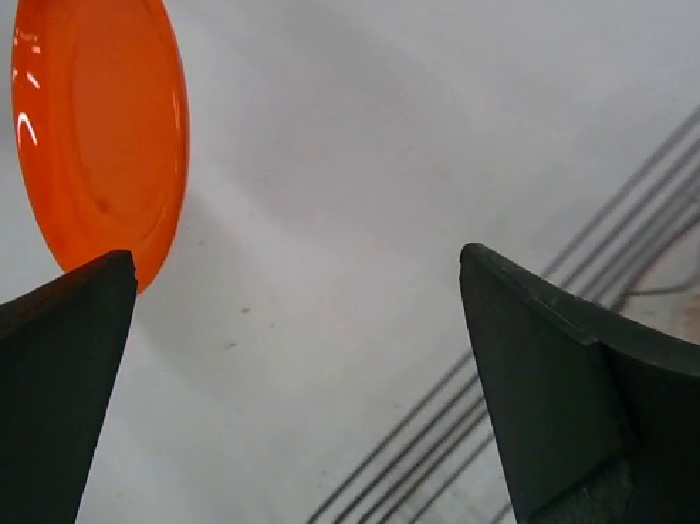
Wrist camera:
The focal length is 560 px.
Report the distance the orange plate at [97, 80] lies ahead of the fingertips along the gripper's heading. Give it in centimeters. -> Roughly 10.6 centimeters.
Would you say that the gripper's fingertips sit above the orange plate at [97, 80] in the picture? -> No.
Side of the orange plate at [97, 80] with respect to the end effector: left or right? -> It's left for the orange plate at [97, 80].
